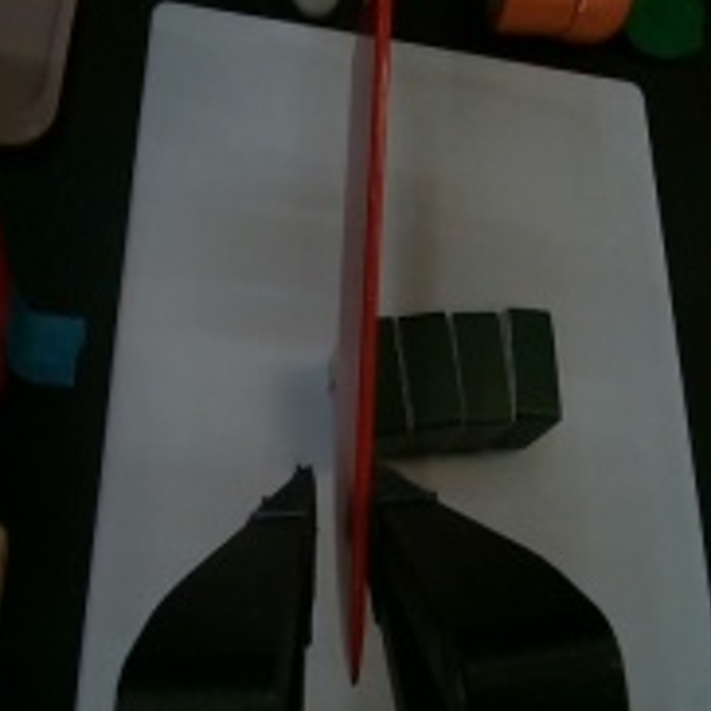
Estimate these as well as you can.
Input: Along the viewing direction, how far away is the point seen at (x=466, y=376)?
Output: 23.2 cm
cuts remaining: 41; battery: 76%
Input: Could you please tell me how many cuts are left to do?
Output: 41 cuts
Input: Given the spot at pixel (x=435, y=560) and the spot at pixel (x=48, y=240), return the one closer to the camera.
Output: The spot at pixel (x=435, y=560)
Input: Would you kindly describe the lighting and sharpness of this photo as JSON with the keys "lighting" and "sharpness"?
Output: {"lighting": "dim", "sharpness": "slightly blurry"}
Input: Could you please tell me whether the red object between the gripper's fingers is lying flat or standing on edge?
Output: The red object is being held on edge, with its thin side facing the camera.
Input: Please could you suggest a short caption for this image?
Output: Gripper at work over a pale board
Input: How far do you reckon the white cutting board seen at (x=232, y=244) is from the point seen at (x=466, y=376)?
Output: 11.5 cm
